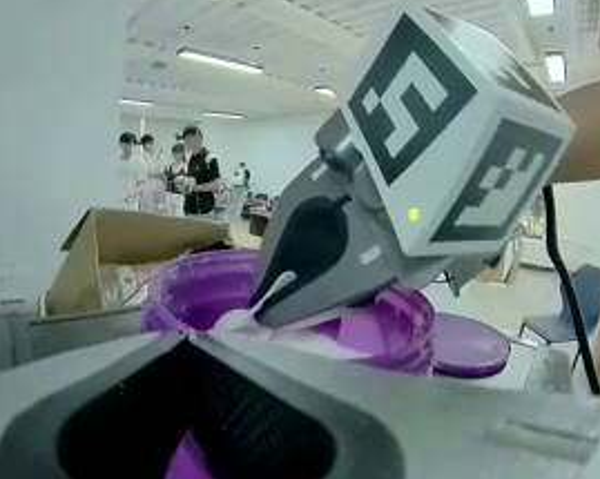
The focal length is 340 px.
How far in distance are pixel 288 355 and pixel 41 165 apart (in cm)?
132.4

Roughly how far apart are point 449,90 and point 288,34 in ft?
12.201

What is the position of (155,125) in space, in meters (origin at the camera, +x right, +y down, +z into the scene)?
(-2.224, -1.776, 4.749)

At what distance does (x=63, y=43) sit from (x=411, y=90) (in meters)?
1.383

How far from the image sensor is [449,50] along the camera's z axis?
10.7 centimetres

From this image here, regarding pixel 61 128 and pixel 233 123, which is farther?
pixel 233 123

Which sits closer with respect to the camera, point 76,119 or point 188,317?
point 188,317

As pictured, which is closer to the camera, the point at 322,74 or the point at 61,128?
the point at 61,128

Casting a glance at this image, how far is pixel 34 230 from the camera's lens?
1.029 meters

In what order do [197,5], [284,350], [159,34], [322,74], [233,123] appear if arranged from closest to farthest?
[284,350] < [197,5] < [159,34] < [322,74] < [233,123]

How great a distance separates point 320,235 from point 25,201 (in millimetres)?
1255

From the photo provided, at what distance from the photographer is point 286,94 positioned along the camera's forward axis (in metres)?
5.042

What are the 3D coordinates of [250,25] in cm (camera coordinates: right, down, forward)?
(-37.3, -210.1, 291.5)

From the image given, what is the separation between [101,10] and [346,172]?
145.3 centimetres

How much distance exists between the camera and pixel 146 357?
0.089 meters

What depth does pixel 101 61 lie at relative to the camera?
1.071 m

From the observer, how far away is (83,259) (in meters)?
0.743

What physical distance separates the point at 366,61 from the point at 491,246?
0.319 feet

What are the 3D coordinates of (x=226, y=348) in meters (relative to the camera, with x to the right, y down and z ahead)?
(-0.021, 0.034, 0.103)

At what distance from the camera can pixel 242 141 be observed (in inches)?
231.46

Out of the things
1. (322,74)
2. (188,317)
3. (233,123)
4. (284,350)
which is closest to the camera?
(284,350)

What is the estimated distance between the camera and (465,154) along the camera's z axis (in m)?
0.108

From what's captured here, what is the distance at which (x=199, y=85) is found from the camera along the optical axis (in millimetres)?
4407
